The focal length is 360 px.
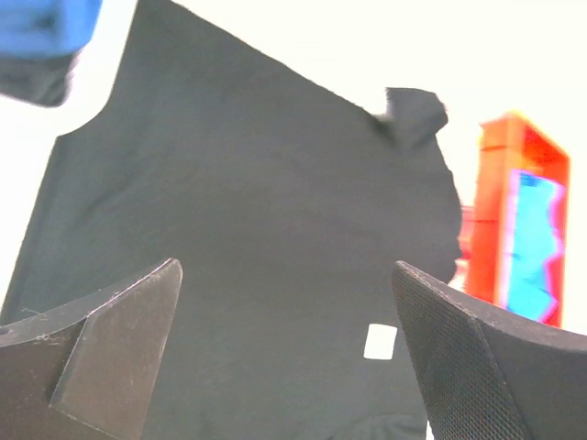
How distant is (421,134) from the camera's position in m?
0.61

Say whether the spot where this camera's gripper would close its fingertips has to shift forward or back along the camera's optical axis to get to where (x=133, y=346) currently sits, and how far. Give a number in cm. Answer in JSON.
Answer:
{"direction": "back", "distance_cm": 4.2}

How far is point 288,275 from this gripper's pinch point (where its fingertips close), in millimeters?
308

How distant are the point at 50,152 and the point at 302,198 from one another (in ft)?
0.91

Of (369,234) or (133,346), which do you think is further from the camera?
(369,234)

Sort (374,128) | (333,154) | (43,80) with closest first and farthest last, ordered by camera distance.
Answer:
1. (43,80)
2. (333,154)
3. (374,128)

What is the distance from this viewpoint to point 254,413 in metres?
0.42

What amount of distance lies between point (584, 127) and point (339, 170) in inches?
22.41

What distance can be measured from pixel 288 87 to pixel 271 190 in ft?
0.45

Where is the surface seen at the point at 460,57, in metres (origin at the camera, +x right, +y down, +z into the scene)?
(0.281, -0.268, 0.573)

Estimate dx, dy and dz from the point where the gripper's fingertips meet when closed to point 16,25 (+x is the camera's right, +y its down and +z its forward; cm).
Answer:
(-17.3, -14.6, 8.0)

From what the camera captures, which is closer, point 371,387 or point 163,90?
point 163,90

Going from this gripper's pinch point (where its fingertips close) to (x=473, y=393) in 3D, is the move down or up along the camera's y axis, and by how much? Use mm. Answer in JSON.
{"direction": "down", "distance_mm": 22}

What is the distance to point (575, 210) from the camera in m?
0.79

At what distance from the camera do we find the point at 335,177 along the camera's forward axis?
0.50m

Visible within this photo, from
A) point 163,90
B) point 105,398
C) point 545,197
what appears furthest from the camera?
point 545,197

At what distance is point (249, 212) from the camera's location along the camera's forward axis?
1.394 ft

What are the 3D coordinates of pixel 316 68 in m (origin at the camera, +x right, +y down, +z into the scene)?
(0.042, -0.212, 0.489)

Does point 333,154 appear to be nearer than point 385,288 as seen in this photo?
Yes

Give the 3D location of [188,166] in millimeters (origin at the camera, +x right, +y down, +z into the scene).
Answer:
(-105, -61, 385)

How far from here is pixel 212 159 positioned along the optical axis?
15.78 inches

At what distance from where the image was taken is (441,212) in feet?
2.10

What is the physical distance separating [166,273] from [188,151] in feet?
0.90

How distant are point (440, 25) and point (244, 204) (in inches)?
15.57

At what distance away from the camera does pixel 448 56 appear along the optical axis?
0.57 metres

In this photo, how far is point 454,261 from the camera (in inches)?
25.94

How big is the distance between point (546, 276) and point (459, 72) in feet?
1.55
